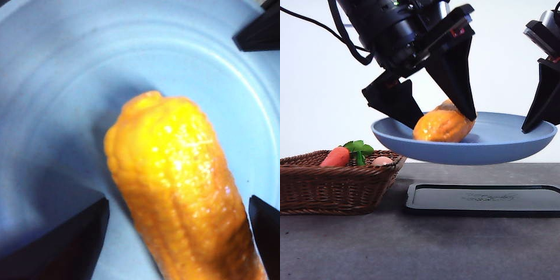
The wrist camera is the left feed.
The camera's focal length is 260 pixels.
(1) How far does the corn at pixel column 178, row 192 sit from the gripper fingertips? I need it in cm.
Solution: I'd put it at 3 centimetres.
